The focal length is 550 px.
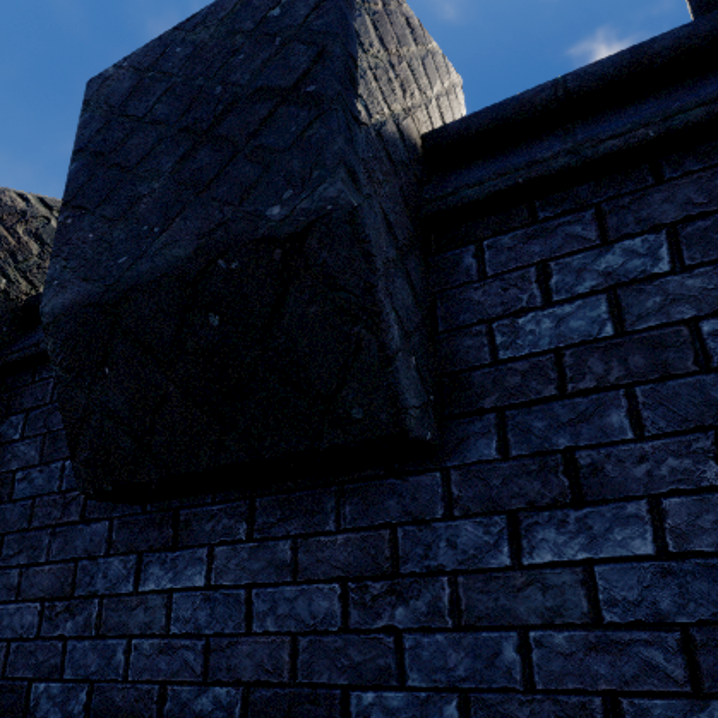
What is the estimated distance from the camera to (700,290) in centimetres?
142

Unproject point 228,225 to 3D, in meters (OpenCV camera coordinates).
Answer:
(-0.38, -0.40, 1.74)

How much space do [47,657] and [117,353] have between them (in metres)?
1.32

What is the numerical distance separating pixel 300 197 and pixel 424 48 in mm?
1363

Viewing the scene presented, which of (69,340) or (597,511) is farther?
(69,340)

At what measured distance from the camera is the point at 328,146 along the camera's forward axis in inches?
63.7

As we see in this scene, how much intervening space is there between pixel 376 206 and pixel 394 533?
98 centimetres

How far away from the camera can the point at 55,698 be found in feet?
7.13

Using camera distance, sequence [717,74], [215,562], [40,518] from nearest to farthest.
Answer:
[717,74] → [215,562] → [40,518]

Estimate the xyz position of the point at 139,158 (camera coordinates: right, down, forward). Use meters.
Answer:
(-0.79, -0.73, 2.14)

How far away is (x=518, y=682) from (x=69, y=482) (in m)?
2.11

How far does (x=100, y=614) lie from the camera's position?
7.20 ft

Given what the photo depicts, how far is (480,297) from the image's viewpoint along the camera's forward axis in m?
1.77

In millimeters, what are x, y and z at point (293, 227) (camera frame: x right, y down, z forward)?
(-176, -373, 1608)

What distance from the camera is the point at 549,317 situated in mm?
1621

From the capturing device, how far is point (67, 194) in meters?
2.33

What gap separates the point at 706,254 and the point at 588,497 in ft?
2.44

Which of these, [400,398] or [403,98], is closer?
[400,398]

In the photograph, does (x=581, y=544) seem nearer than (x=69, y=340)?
Yes

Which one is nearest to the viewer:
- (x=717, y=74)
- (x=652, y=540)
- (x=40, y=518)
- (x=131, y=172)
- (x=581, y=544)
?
(x=652, y=540)

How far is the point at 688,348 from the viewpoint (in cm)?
139

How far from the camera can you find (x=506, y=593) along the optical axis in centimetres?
143

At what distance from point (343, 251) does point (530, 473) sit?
2.66 feet
